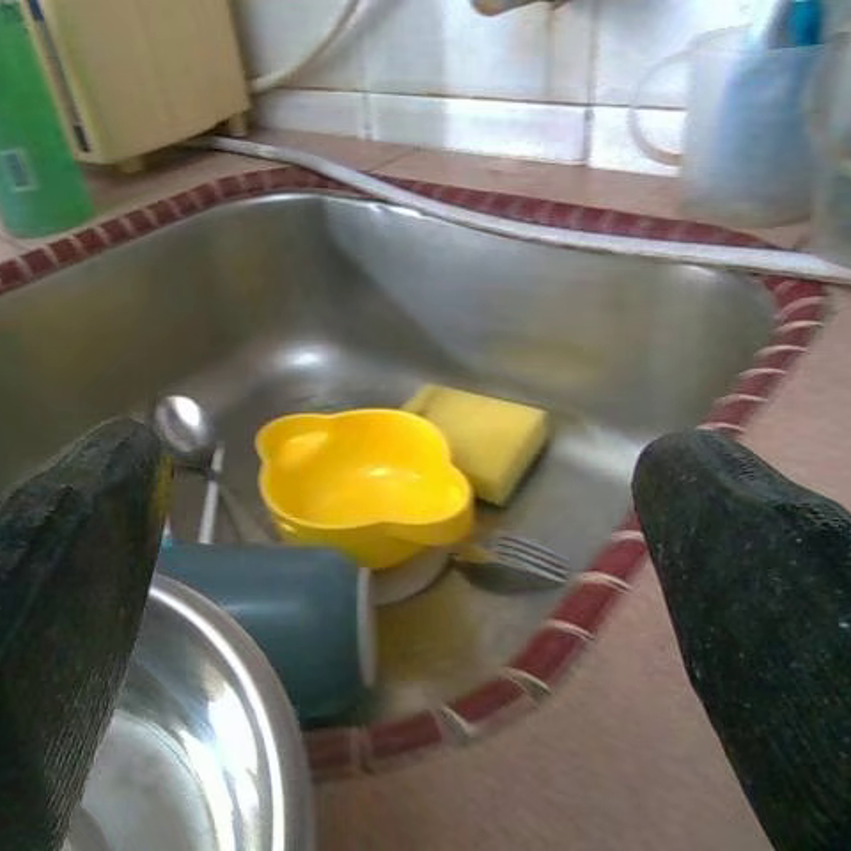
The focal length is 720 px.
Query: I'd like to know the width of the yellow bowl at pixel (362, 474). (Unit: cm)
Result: about 11.2 cm
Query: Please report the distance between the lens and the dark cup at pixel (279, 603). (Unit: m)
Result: about 0.296 m
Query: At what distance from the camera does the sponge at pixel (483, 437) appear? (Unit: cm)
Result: about 44.3 cm
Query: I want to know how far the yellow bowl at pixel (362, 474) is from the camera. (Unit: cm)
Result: about 41.8 cm
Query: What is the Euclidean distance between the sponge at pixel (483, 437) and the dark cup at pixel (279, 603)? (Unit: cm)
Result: about 19.5 cm
